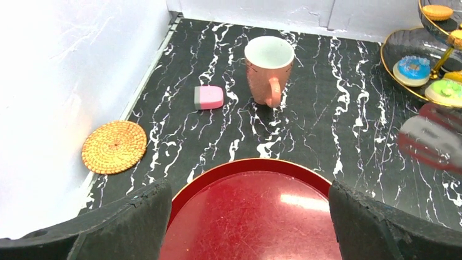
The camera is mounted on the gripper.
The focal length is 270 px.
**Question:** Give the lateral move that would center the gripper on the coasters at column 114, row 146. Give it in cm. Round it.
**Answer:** 23 cm to the left.

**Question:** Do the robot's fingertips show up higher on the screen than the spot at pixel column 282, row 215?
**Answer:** Yes.

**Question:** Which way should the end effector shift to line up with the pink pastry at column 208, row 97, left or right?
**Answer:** Left.

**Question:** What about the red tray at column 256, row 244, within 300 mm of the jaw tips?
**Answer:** Yes.

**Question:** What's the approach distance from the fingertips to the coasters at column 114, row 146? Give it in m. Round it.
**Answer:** About 0.22 m.

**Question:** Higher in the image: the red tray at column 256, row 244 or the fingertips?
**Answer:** The fingertips.

